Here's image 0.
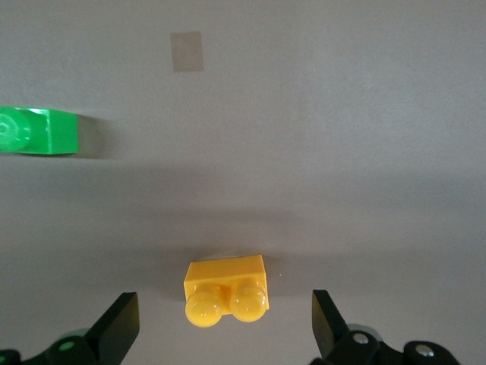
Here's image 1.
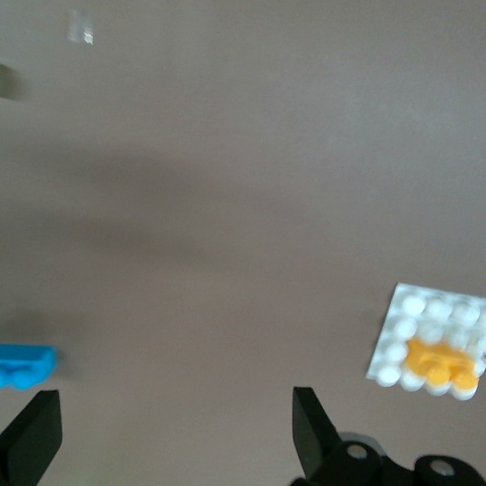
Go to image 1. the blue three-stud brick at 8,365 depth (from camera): 0.482 meters
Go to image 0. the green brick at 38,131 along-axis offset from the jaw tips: 0.032 meters
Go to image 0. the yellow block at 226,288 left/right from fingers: 0.004 meters to the left
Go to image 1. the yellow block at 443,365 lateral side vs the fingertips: right
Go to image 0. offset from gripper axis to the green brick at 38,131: 0.123 meters to the left and 0.095 meters up
